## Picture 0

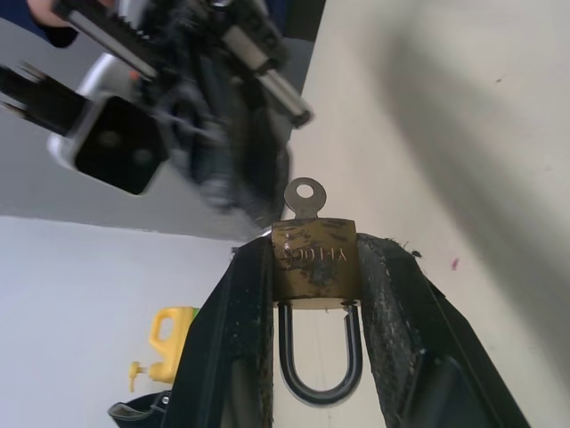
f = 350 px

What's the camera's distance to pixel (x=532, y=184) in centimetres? around 13.2 cm
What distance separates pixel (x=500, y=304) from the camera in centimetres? around 14.0 cm
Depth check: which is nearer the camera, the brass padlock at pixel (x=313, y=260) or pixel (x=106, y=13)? the brass padlock at pixel (x=313, y=260)
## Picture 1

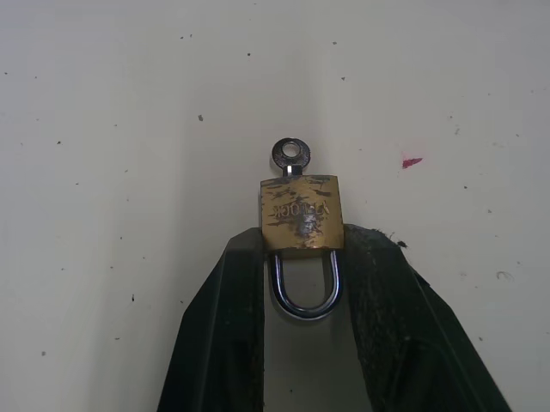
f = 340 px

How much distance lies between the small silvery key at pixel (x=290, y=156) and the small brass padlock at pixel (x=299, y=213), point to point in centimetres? around 3.0 cm
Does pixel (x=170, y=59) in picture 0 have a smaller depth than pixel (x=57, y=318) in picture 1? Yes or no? no
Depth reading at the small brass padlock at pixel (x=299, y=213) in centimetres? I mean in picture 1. around 9.4 cm
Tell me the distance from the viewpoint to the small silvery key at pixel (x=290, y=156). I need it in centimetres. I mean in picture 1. around 11.7 cm
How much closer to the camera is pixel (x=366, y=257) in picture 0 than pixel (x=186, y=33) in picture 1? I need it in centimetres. 5.0 cm
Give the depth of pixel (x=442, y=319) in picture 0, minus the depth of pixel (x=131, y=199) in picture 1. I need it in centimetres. -4.7 cm
